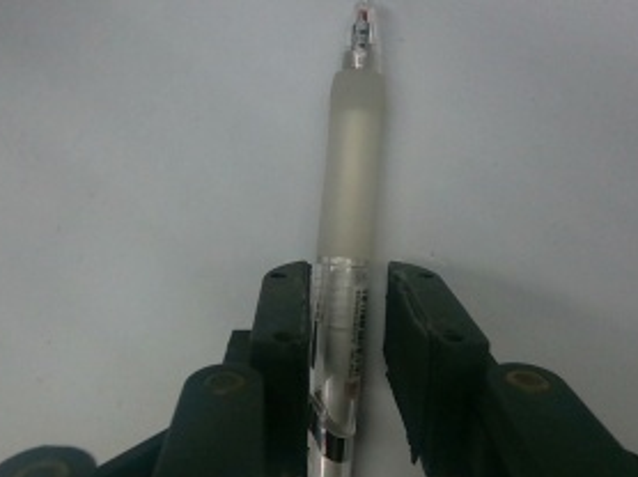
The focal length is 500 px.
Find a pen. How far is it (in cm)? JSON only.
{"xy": [356, 99], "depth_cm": 10.3}
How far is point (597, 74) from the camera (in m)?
0.099
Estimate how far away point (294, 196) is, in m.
0.119
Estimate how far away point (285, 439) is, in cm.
7.4
